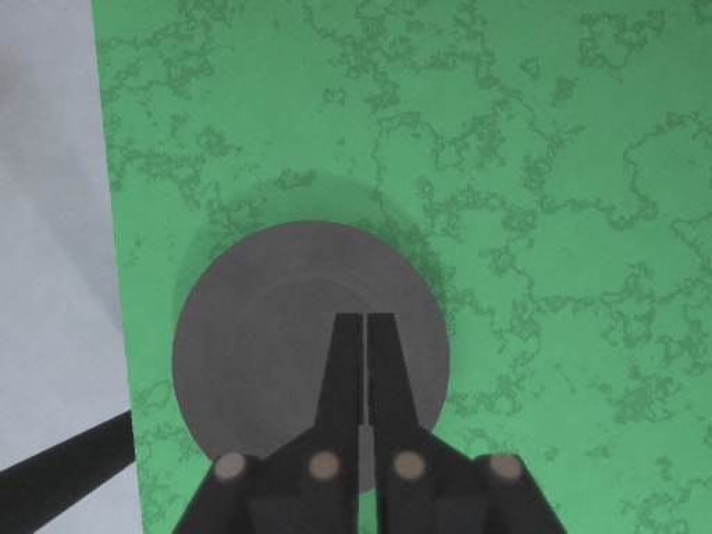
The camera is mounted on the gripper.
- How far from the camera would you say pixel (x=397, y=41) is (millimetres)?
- Roughly 398 mm
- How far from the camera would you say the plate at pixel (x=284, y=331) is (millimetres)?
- Roughly 377 mm
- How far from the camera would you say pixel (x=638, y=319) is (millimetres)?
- Roughly 370 mm
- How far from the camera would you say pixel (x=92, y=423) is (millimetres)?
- Roughly 994 mm
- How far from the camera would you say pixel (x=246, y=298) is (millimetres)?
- Roughly 377 mm
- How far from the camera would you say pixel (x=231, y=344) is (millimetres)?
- Roughly 376 mm
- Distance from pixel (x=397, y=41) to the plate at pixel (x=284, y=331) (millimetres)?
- Roughly 311 mm
